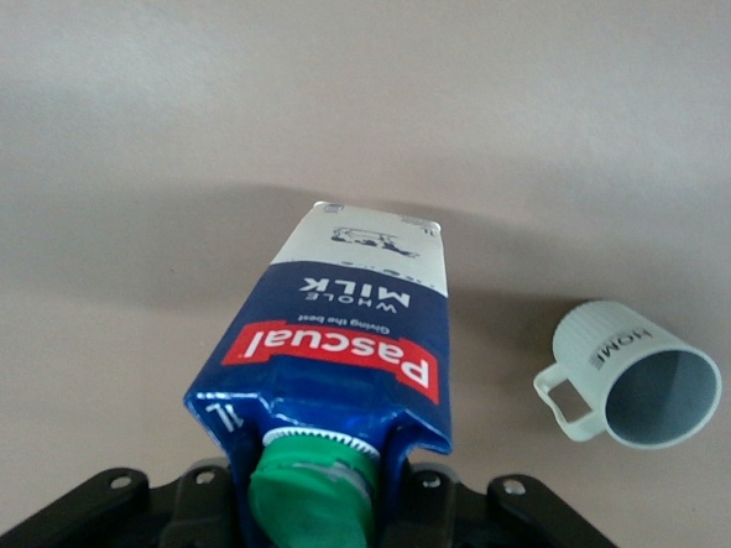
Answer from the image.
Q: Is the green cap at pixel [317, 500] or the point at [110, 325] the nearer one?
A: green cap at pixel [317, 500]
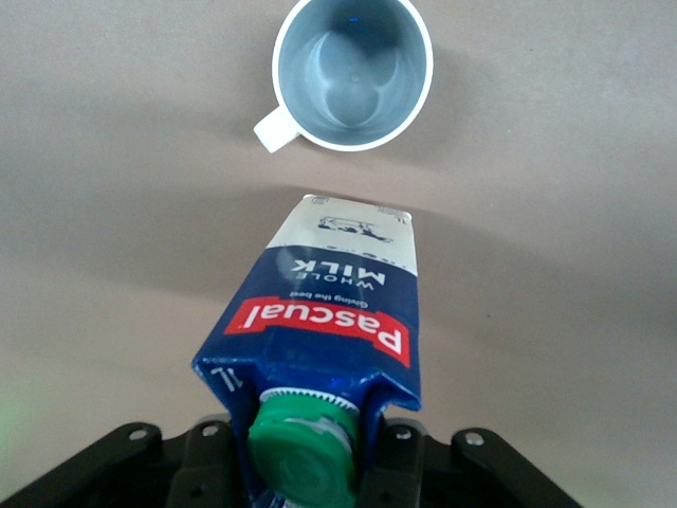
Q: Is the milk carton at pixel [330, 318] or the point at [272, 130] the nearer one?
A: milk carton at pixel [330, 318]
